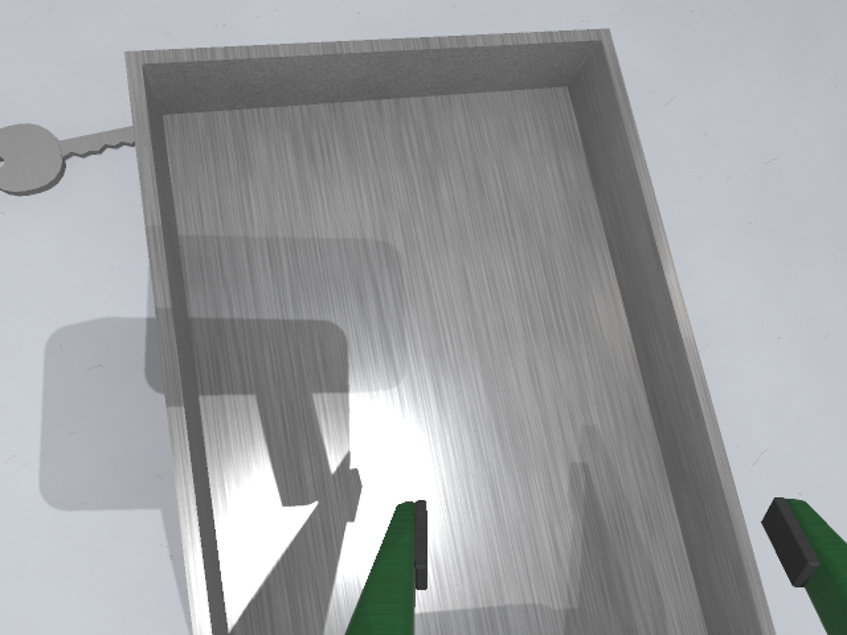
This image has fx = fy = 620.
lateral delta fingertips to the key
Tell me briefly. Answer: Should be 16.2 centimetres to the left.
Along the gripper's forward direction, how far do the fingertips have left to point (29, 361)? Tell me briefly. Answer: Approximately 7.3 centimetres.
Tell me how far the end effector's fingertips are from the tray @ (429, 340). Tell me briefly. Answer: Roughly 10.7 centimetres.
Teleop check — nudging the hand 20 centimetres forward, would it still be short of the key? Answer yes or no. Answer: No.
